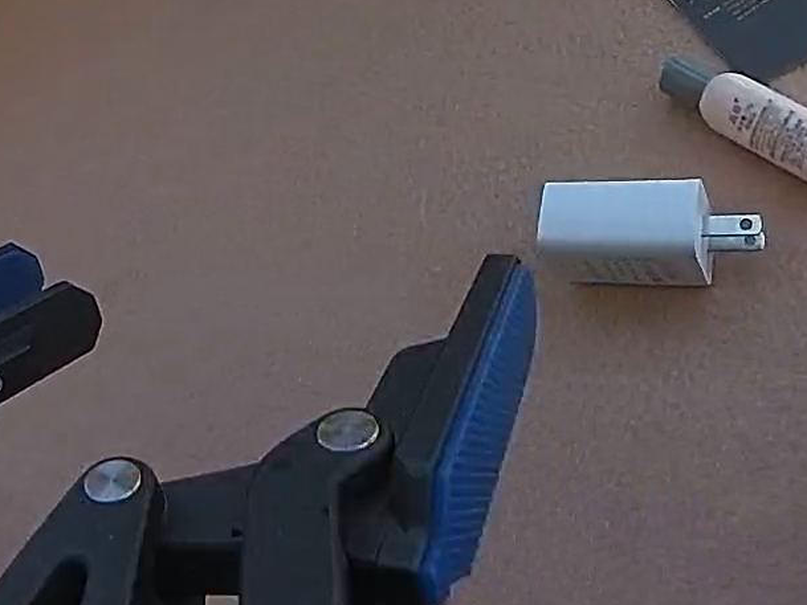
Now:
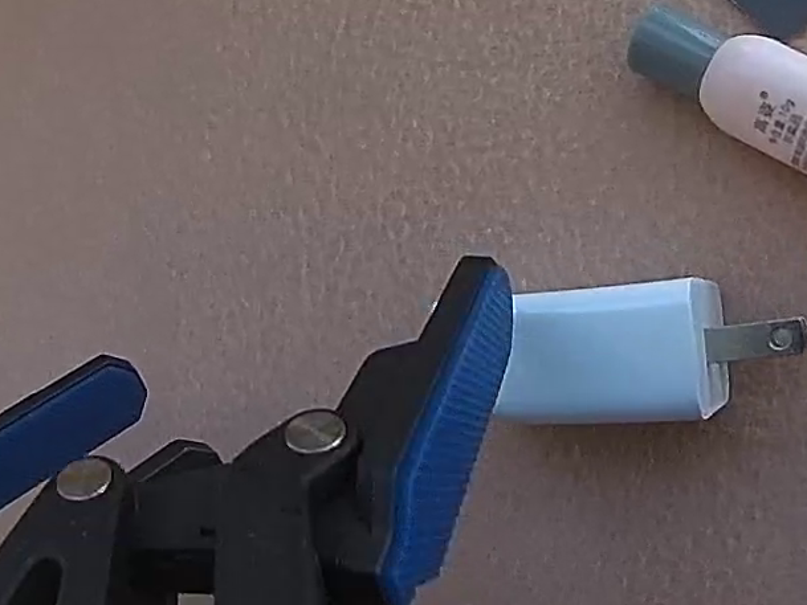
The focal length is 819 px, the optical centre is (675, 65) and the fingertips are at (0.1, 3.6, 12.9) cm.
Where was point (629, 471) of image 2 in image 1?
[627, 327]
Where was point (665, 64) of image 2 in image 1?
[681, 87]
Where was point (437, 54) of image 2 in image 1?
[531, 76]
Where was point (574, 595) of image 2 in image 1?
[575, 413]
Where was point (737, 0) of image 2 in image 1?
[729, 61]
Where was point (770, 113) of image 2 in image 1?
[738, 111]
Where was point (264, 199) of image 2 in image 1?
[398, 155]
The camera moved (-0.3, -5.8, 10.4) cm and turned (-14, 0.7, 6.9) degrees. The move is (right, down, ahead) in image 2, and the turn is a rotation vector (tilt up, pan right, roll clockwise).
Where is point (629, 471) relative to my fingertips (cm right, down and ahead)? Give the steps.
Same point in image 1: (627, 327)
Lens distortion: large, but it has little effect on this depth
With the camera's turn undone = (627, 327) rotated by (14, -0.7, -6.9) degrees = (638, 123)
Parallax in y = 123 - 471 = -348 px
Pixels from centre = 123 - 65 = 58 px
Depth = (focal length * move down - pixels from centre * move ahead) / parallax = (819 * (-5.8) - 58 * 10.4) / (-348) = (-4750.2 - 603.2) / (-348) = -5353.4 / (-348) = 15.4 cm
Right of the camera: about -0.9 cm
Down from the camera: about 8.4 cm
From the fingertips = (right, down, depth) - fingertips = (-0.9, 8.4, 15.4) - (0.1, 3.6, 12.9) = (-1.0, 4.8, 2.5) cm
Would closing now pinch that exact spot? no
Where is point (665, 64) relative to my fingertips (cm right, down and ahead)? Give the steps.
Same point in image 1: (681, 87)
Lens distortion: small
With the camera's turn undone = (681, 87) rotated by (14, -0.7, -6.9) degrees = (661, -116)
Parallax in y = -116 - 64 = -180 px
Pixels from centre = -116 - 65 = -181 px
Depth = (focal length * move down - pixels from centre * move ahead) / parallax = (819 * (-5.8) - (-181) * 10.4) / (-180) = (-4750.2 - (-1882.4)) / (-180) = -2867.8 / (-180) = 15.9 cm
Right of the camera = (x - centre x) * depth / focal length = (665 - 675) * 15.9 / 819 = -0.2 cm
Down from the camera = (y - centre y) * depth / focal length = (64 - 65) * 15.9 / 819 = 0.0 cm
From the fingertips = (right, down, depth) - fingertips = (-0.2, 0.0, 15.9) - (0.1, 3.6, 12.9) = (-0.3, -3.6, 3.0) cm
Would closing now pinch that exact spot? no
